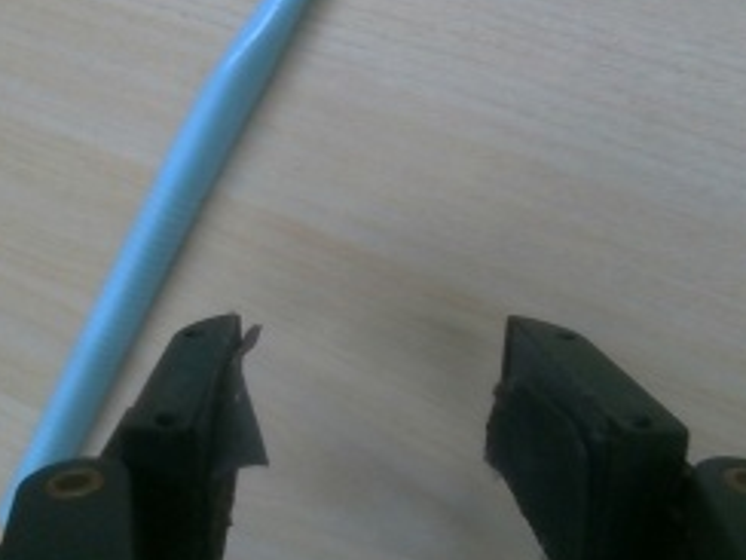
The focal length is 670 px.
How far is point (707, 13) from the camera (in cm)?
11.0
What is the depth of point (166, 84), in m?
0.137
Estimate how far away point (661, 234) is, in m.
0.117
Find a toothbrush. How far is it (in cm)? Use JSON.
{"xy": [169, 215], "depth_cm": 13.8}
